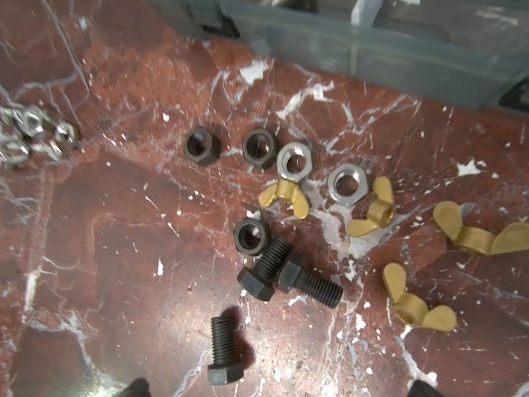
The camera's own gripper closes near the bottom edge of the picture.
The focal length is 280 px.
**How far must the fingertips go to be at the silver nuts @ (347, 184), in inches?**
5.2

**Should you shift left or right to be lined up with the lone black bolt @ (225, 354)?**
left

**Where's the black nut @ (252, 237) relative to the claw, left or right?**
left

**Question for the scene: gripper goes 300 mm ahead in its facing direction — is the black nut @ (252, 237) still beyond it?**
Nope

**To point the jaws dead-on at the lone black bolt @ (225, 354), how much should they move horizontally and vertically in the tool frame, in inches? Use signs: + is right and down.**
[-1.3, 2.6]

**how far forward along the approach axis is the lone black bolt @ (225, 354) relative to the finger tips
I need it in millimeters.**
74

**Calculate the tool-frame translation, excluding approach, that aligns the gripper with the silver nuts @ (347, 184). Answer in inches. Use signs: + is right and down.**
[2.0, -1.2]

